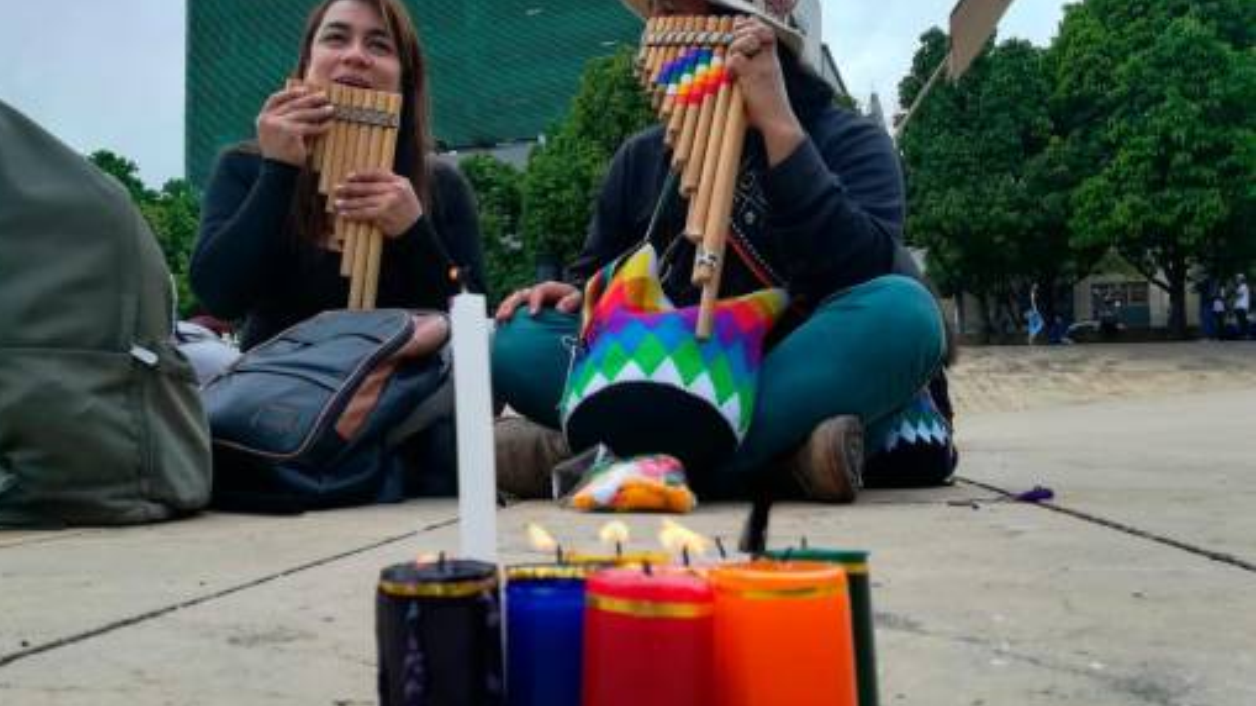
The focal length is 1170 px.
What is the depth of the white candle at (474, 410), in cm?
71.9
